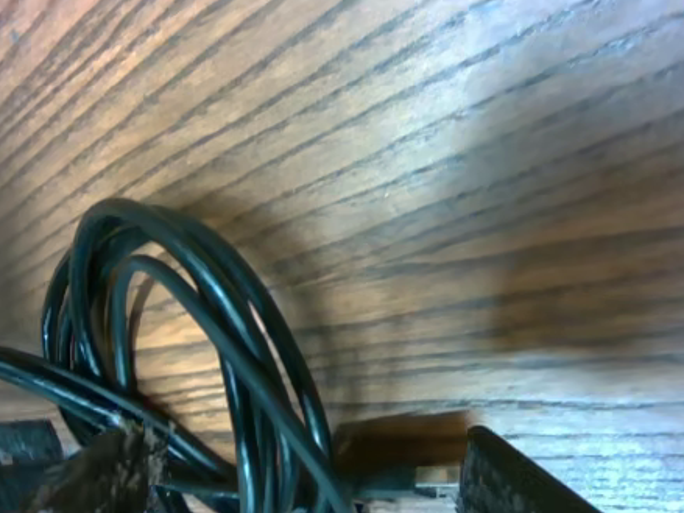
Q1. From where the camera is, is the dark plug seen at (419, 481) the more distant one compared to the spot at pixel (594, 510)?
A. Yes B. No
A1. A.

